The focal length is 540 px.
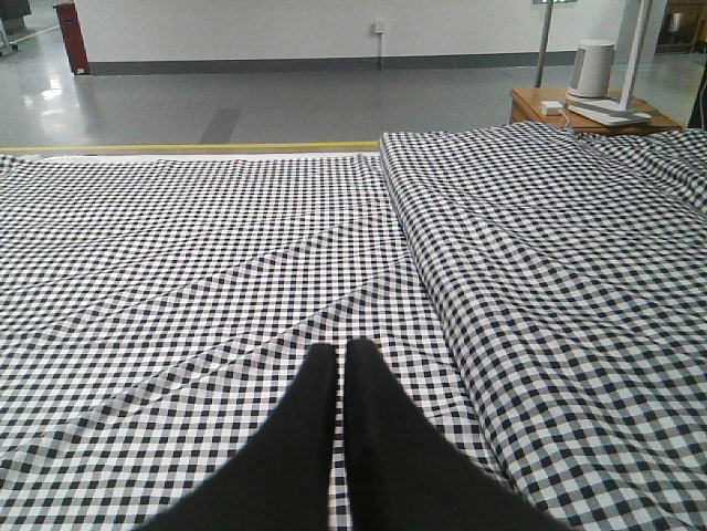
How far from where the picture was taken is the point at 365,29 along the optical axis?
182.53 inches

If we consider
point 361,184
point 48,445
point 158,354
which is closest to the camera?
point 48,445

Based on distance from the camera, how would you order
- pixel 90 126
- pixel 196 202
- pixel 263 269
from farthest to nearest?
1. pixel 90 126
2. pixel 196 202
3. pixel 263 269

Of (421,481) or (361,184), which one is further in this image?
(361,184)

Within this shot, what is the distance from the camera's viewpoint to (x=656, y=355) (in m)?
0.625

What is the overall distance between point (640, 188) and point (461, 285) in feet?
1.580

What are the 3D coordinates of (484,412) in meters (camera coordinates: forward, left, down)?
(0.635, -0.164, 0.194)

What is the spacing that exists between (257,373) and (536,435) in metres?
0.366

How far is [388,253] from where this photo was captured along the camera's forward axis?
3.361ft

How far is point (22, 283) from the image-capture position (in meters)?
0.962

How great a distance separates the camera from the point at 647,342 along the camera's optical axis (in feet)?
2.120

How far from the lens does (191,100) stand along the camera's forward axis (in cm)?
405.0

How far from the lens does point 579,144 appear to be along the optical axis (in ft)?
4.086

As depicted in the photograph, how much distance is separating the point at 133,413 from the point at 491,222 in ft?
2.067

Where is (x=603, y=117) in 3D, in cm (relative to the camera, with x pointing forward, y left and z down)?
(168.8, -80.1, -38.7)

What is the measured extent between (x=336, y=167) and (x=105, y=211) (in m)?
0.567

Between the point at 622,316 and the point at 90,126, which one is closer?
the point at 622,316

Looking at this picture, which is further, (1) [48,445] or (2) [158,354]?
(2) [158,354]

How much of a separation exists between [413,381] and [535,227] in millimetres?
376

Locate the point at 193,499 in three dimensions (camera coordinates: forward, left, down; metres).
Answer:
(0.063, 0.017, 0.029)

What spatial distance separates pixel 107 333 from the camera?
0.834 metres

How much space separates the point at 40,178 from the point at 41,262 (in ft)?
1.524

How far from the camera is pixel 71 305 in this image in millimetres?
899
